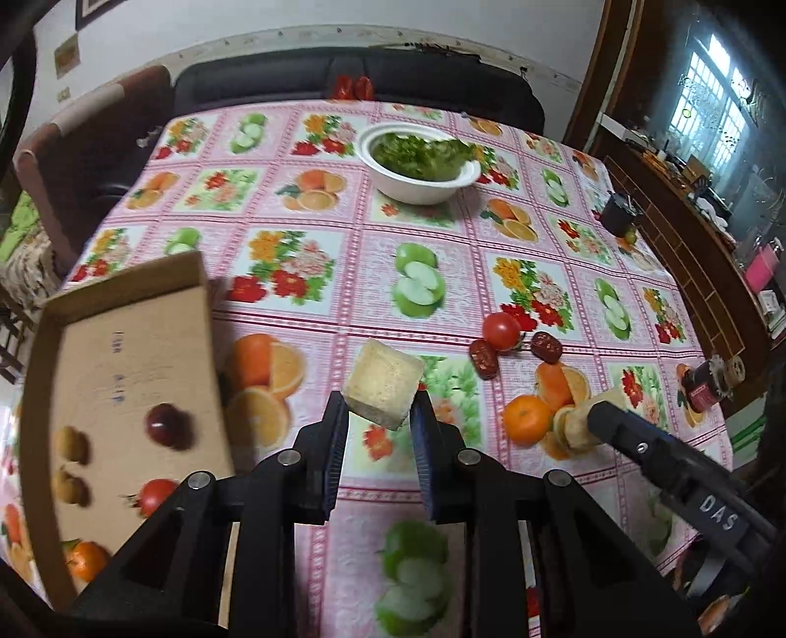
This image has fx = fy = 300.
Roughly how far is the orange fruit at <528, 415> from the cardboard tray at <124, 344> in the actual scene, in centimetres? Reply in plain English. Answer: A straight line from the orange fruit at <528, 415> to the cardboard tray at <124, 344> would be 33 cm long.
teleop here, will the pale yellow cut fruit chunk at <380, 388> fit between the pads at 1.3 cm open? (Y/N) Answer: N.
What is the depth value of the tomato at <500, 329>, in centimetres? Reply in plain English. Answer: The range from the camera to the tomato at <500, 329> is 22 cm.
